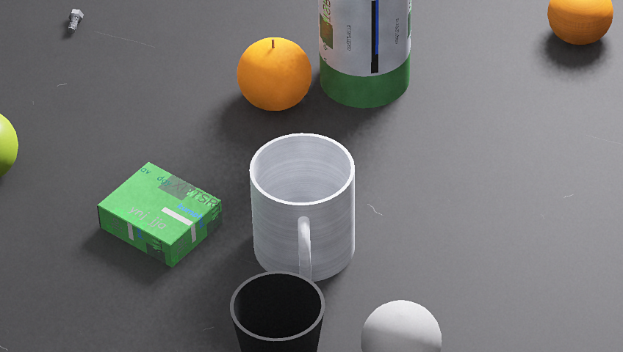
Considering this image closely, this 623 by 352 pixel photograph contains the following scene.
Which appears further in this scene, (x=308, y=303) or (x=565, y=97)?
(x=565, y=97)

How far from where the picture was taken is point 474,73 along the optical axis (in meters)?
1.86

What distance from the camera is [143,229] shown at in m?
1.67

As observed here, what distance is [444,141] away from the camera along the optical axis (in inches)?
70.51

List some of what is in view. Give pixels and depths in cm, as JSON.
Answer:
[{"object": "box", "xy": [160, 214], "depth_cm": 168.5}, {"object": "bolt", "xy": [74, 20], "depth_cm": 191.8}]

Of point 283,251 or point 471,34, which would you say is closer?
point 283,251

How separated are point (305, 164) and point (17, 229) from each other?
26.8cm

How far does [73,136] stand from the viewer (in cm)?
180.5

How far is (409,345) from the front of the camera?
5.031ft

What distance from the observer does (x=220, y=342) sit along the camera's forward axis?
1613 millimetres

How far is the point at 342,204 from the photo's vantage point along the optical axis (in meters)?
1.62

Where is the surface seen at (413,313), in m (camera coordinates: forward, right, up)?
(1.545, 0.083, -0.112)

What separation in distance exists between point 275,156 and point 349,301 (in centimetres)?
14.3

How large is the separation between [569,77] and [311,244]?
37.1 cm

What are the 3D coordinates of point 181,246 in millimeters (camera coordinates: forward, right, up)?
(1674, -115, -62)

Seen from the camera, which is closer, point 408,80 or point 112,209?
point 112,209

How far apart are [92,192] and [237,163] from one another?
137 mm

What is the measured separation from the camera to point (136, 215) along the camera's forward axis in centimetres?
168.5
